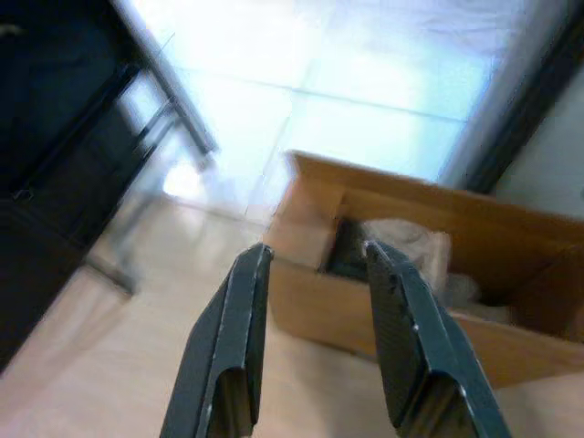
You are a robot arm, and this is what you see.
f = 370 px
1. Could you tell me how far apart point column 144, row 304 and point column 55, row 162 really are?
34.1 cm
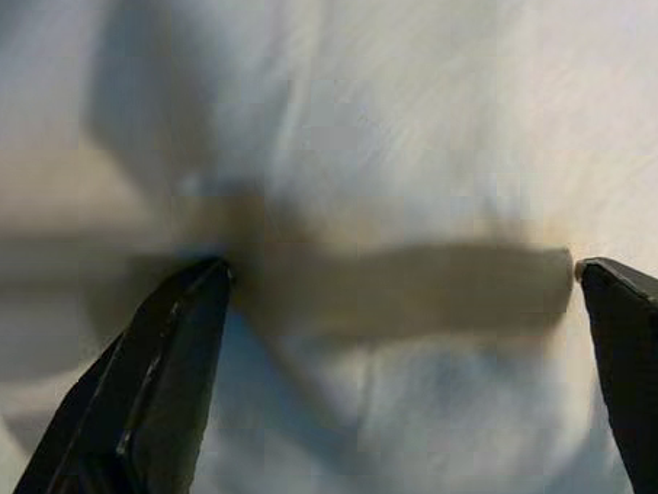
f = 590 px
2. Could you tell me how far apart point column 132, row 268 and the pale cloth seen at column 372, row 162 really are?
4.2 cm
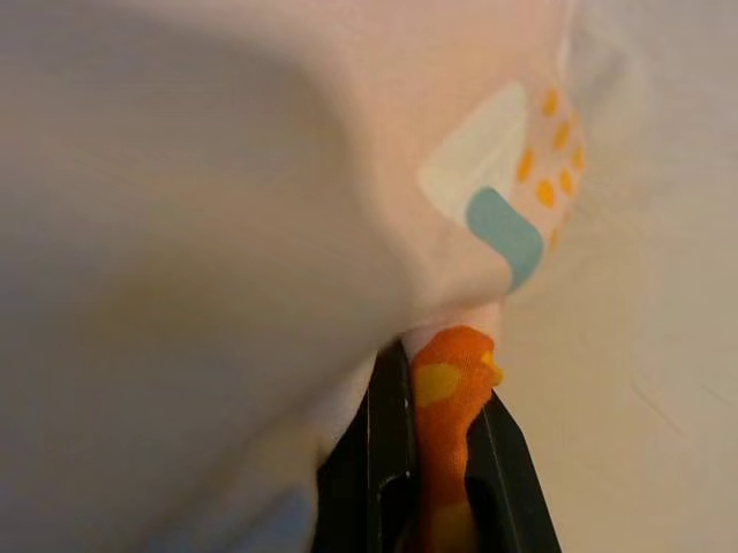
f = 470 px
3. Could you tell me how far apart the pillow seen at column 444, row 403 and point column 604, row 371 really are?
17.7 cm
